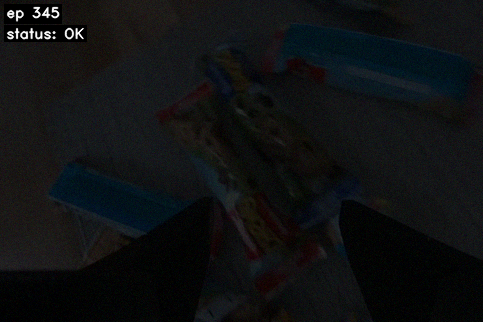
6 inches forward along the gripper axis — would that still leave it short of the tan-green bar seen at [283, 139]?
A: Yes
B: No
B
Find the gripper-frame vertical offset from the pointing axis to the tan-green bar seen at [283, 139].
Up: 0.3 inches
